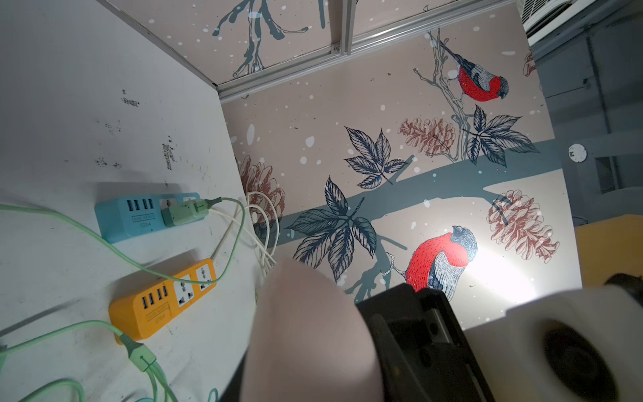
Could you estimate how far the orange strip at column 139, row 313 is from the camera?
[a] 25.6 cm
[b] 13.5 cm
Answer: a
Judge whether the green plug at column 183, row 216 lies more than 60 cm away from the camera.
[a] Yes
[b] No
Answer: b
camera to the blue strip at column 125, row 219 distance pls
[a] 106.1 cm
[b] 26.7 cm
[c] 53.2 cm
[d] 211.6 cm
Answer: b
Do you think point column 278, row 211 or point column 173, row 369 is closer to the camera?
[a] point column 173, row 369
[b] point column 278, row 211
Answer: a
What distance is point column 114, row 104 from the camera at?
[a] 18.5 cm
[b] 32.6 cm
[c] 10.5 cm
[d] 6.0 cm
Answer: b
